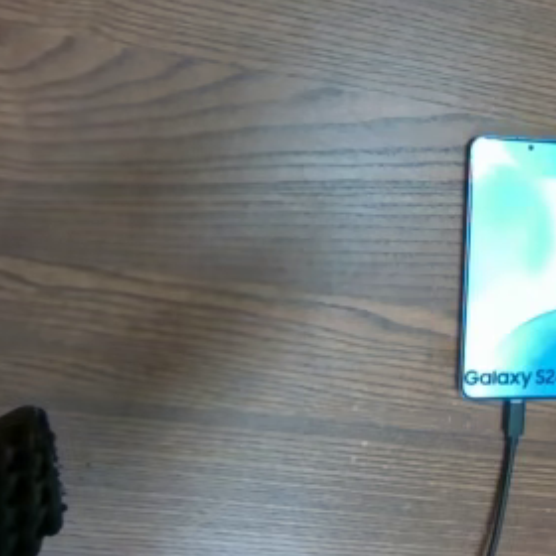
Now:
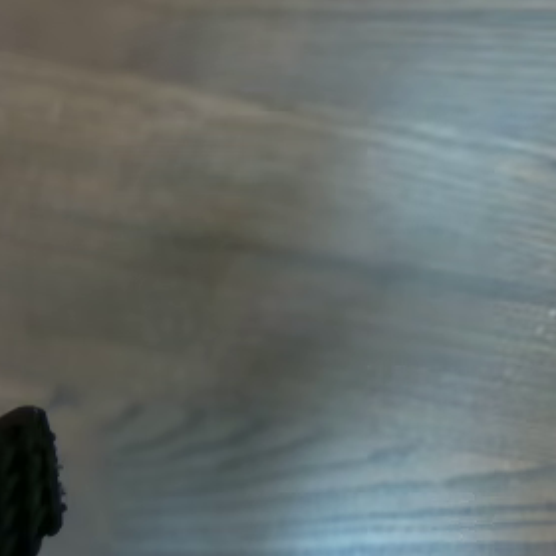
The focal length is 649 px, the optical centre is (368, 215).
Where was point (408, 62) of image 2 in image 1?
[228, 229]
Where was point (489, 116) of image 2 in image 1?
[303, 275]
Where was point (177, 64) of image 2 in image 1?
[5, 237]
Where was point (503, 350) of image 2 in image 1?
[320, 479]
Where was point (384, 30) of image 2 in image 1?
[206, 201]
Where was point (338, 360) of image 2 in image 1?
[170, 500]
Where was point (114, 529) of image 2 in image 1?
out of view
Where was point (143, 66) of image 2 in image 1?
out of view
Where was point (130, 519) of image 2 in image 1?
out of view
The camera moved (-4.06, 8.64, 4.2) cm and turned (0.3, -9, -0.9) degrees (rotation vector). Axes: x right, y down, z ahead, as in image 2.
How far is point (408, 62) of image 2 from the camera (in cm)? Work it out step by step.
In image 1: (228, 229)
Lens distortion: small
Corrected for the turn = (228, 229) rotated by (-0.3, 9, 0.9) degrees = (332, 231)
Parallax in y = 231 - 62 = 169 px
Pixels from centre = 231 - 215 = 16 px
Depth = (focal length * move down - pixels from centre * move ahead) / parallax = (649 * 8.64 - 16 * 4.2) / 169 = (5607.36 - 67.2) / 169 = 5540.16 / 169 = 32.8 cm
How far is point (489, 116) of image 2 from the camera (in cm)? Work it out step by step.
In image 1: (303, 275)
Lens distortion: small
Corrected for the turn = (303, 275) rotated by (-0.3, 9, 0.9) degrees = (404, 278)
Parallax in y = 278 - 116 = 162 px
Pixels from centre = 278 - 215 = 63 px
Depth = (focal length * move down - pixels from centre * move ahead) / parallax = (649 * 8.64 - 63 * 4.2) / 162 = (5607.36 - 264.6) / 162 = 5342.76 / 162 = 33.0 cm
